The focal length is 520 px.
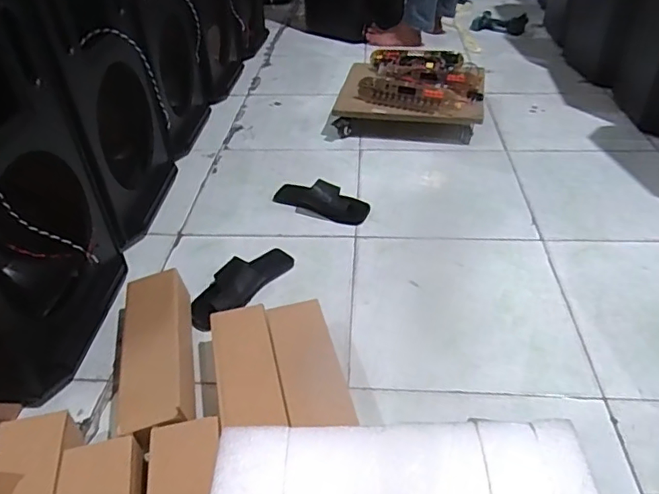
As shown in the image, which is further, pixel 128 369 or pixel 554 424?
pixel 128 369

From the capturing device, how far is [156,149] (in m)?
1.25

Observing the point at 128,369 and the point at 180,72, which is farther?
the point at 180,72

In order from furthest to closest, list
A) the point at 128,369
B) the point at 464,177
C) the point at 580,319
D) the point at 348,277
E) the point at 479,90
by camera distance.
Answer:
the point at 479,90 > the point at 464,177 > the point at 348,277 > the point at 580,319 > the point at 128,369

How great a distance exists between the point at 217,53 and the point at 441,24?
0.94m

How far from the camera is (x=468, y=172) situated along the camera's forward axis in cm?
133.0

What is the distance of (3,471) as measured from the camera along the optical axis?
2.196 feet

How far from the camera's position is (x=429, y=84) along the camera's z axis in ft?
4.74

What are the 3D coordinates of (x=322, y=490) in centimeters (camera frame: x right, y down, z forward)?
(-0.6, 18.4, 39.6)

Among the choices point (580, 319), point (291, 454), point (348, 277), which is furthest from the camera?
point (348, 277)

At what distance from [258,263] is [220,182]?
0.36 m

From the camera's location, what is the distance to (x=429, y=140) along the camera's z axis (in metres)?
1.43

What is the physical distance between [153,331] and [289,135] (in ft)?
2.70

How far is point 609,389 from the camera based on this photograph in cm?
81.6

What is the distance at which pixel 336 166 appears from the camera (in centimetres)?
137.5

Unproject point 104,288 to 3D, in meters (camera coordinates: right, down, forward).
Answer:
(-0.425, 0.079, 0.992)

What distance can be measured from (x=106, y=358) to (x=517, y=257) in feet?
2.63

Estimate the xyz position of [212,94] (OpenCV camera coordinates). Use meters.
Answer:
(-0.366, -0.477, 1.641)

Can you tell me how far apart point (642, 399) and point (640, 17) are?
110.4 cm

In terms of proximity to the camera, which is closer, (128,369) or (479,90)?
(128,369)

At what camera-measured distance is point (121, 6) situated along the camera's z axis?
3.635ft

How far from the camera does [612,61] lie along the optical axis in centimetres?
156.4

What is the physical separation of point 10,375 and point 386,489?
673 mm
